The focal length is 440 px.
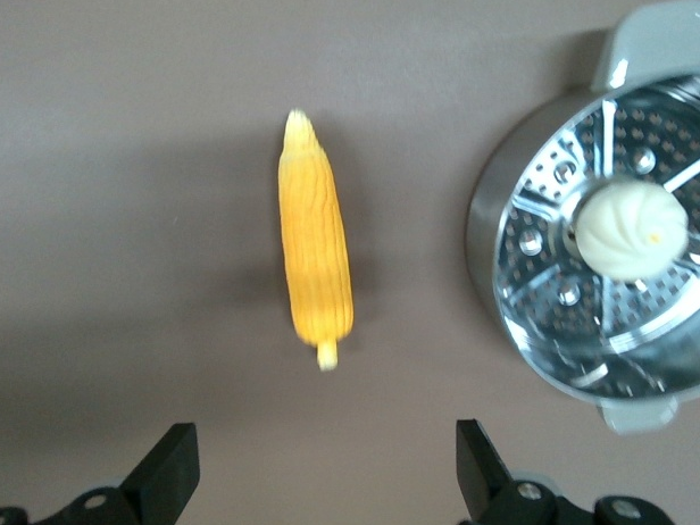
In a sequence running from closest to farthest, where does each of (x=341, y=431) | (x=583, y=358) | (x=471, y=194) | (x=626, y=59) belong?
1. (x=626, y=59)
2. (x=471, y=194)
3. (x=583, y=358)
4. (x=341, y=431)

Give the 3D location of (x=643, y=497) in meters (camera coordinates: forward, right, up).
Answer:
(0.454, 0.312, -0.249)

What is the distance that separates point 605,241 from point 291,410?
1.016 ft

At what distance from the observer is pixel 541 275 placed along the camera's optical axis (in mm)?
377

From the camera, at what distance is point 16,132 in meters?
0.343

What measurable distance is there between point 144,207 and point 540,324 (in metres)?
0.355

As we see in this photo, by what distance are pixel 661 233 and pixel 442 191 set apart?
0.532ft

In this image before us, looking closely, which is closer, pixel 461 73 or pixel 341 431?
pixel 461 73

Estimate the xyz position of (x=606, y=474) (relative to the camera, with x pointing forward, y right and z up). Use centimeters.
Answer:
(44.4, 26.6, -22.0)

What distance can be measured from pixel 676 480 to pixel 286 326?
17.10 inches

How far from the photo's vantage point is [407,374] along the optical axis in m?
0.408

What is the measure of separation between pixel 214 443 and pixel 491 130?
38.3 cm

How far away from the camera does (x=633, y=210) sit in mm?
317

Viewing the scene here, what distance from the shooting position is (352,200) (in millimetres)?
360

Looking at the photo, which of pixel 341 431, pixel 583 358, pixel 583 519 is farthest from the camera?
pixel 341 431

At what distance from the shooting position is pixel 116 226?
36.5cm

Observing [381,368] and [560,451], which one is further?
[560,451]

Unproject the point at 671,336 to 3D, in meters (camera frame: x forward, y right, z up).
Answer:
(0.374, 0.280, -0.065)

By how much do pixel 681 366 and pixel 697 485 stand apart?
201 millimetres

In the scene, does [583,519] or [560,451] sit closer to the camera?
[583,519]

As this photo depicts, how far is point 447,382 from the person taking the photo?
411 mm

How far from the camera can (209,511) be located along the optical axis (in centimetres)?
45.7

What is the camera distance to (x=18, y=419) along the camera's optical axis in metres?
0.422
